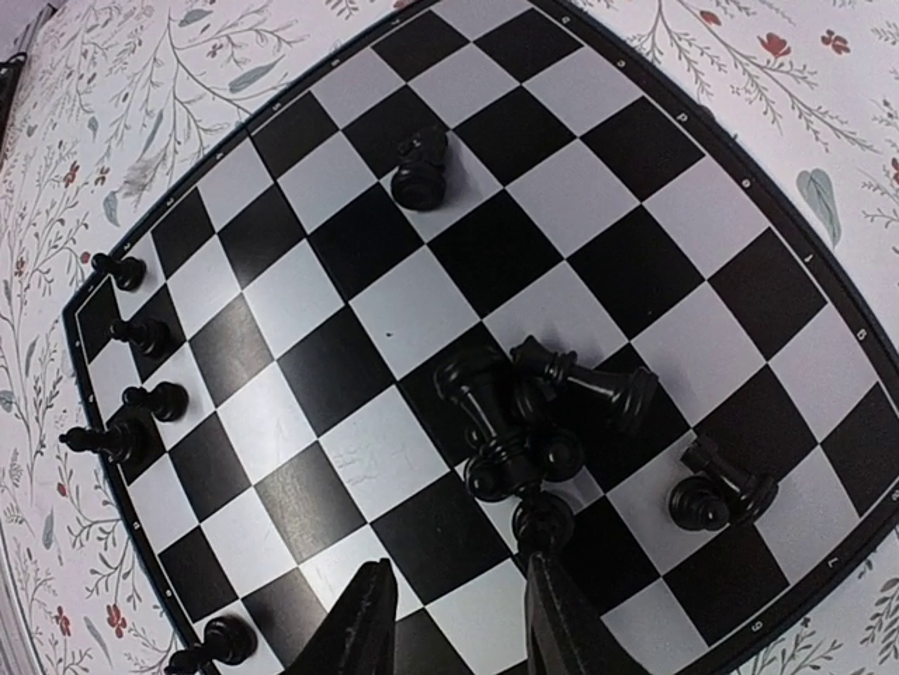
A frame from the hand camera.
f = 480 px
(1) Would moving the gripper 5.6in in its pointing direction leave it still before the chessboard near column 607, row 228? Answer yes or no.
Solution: No.
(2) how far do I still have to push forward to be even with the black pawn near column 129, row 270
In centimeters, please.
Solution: Around 11.1cm forward.
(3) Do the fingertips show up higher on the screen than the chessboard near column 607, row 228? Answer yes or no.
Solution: No.
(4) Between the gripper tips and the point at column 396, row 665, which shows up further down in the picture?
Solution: The point at column 396, row 665 is further down in the picture.
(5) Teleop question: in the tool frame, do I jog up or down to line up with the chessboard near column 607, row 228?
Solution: It's up in the gripper's frame.
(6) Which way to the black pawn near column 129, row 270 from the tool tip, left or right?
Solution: Confirmed: left.
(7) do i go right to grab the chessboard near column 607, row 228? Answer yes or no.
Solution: Yes.
